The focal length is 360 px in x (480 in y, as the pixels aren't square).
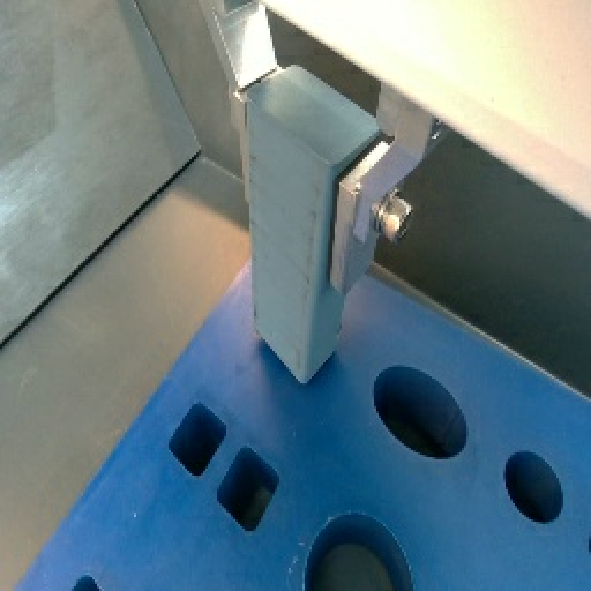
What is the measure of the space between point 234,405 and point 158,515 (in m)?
0.051

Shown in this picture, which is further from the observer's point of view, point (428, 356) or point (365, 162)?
point (428, 356)

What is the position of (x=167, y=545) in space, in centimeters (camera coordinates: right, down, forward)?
(-5.3, 8.3, 15.7)

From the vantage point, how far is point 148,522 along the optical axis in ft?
0.531

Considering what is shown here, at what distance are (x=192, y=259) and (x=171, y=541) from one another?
18.3 cm

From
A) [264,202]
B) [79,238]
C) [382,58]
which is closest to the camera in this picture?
[382,58]

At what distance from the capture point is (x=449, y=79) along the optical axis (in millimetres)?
71

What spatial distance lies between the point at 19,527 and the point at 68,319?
0.382 feet

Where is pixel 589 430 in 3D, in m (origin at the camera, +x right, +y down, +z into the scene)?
(0.136, 0.046, 0.162)

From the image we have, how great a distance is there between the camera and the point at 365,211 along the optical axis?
0.112m

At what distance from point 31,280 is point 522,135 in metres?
0.340

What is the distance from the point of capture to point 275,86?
126 millimetres

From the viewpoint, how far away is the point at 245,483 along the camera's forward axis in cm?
19.2

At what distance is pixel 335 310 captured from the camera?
16.3cm

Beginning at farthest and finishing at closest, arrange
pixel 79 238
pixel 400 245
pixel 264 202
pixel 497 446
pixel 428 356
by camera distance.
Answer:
1. pixel 79 238
2. pixel 400 245
3. pixel 428 356
4. pixel 497 446
5. pixel 264 202

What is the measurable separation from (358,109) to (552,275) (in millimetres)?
161

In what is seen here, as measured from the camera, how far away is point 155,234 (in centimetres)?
32.4

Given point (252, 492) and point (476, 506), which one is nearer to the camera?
point (476, 506)

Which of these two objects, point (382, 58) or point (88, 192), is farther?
point (88, 192)

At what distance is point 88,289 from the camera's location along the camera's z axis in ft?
0.985

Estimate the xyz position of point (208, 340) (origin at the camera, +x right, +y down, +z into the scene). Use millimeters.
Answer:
(-45, 19, 205)

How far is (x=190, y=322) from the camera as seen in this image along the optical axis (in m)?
0.274

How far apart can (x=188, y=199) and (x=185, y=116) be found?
0.239ft
